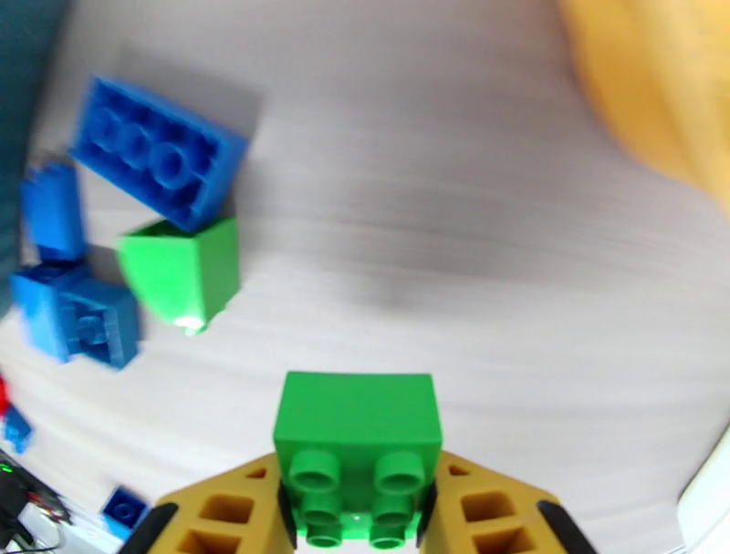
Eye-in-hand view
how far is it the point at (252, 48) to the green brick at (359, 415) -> about 0.115 metres
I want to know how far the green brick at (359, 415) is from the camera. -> about 0.070 metres
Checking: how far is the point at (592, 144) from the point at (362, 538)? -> about 0.140 metres
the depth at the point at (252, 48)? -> about 0.106 metres
